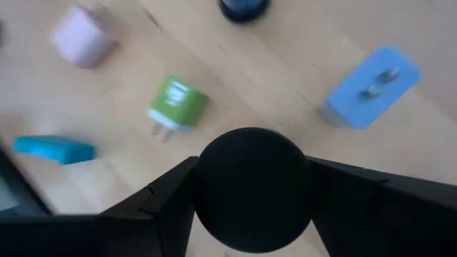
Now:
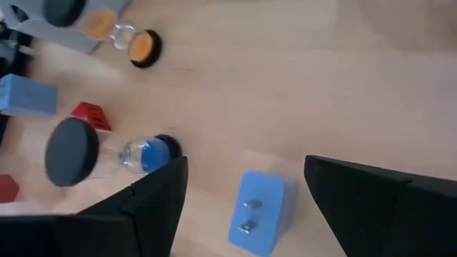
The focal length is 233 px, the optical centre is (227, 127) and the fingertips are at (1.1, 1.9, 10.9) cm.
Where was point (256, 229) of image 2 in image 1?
[375, 99]
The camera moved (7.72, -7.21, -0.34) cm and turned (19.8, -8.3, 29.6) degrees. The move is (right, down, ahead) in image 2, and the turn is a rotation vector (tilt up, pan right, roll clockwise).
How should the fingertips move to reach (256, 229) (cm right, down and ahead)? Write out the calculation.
Match in image 1: (375, 99)
Lens distortion: small
Corrected for the turn = (375, 99) rotated by (-19.8, 8.3, -29.6) degrees = (403, 94)
Disparity in x = 403 − 256 = 147 px
Pixels from centre = 403 − 227 = 176 px
Depth = (focal length × move right − pixels from centre × move ahead) ÷ disparity = (233 × 7.72 − 176 × (-0.34)) ÷ 147 = (1798.76 − (-59.84)) ÷ 147 = 1858.6 ÷ 147 = 12.6 cm
Right of the camera = (x − centre x) × depth ÷ focal length = (256 − 227) × 12.6 ÷ 233 = 1.6 cm
Down from the camera = (y − centre y) × depth ÷ focal length = (229 − 127) × 12.6 ÷ 233 = 5.5 cm
Offset = (right, down, depth) − fingertips = (1.6, 5.5, 12.6) − (1.1, 1.9, 10.9) = (0.5, 3.6, 1.7) cm
Between the fingers? no
